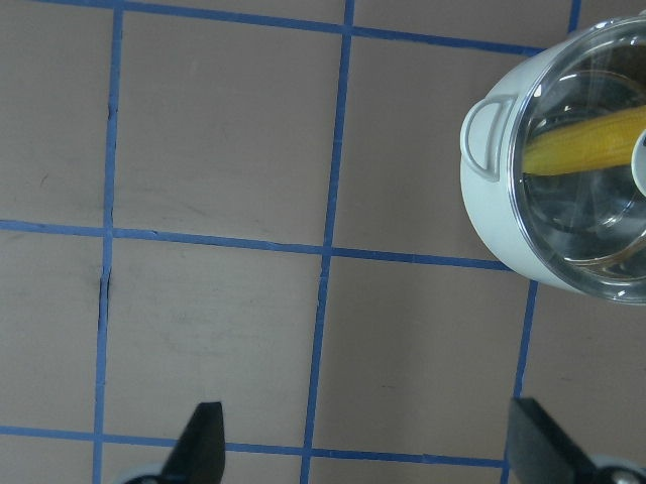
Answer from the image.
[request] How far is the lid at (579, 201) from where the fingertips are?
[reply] about 0.42 metres
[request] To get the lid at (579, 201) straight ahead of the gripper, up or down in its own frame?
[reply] up
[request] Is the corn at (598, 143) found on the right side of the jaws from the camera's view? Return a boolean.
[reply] true
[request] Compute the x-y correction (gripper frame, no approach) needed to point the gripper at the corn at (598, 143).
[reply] 0.24 metres to the right; 0.12 metres up
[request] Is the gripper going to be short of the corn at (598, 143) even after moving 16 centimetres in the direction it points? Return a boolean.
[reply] true
